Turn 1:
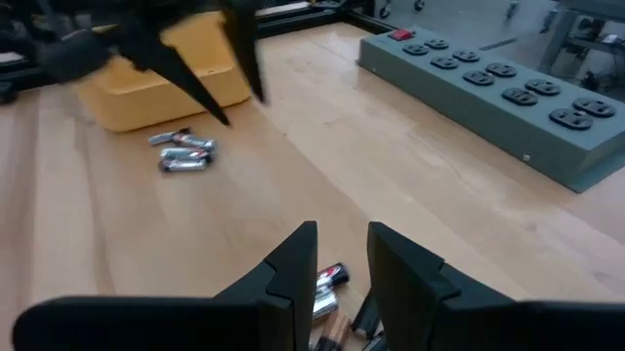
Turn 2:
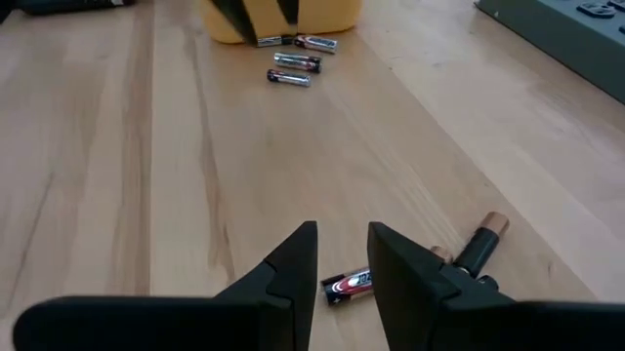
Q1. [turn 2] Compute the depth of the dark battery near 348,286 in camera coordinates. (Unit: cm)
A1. 16.6 cm

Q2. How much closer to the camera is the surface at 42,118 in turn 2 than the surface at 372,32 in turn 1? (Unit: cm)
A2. 31.4 cm

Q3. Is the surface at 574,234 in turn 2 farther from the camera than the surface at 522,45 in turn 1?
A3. no

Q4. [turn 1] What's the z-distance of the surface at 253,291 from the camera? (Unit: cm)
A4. 6.1 cm

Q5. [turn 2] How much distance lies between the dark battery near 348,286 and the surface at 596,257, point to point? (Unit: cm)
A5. 15.3 cm

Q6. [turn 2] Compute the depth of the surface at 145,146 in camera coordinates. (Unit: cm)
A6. 25.0 cm

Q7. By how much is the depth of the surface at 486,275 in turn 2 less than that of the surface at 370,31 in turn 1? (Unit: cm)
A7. 41.9 cm

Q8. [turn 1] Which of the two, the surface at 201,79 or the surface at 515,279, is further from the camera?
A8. the surface at 201,79

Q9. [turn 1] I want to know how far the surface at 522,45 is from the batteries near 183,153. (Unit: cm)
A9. 331.9 cm

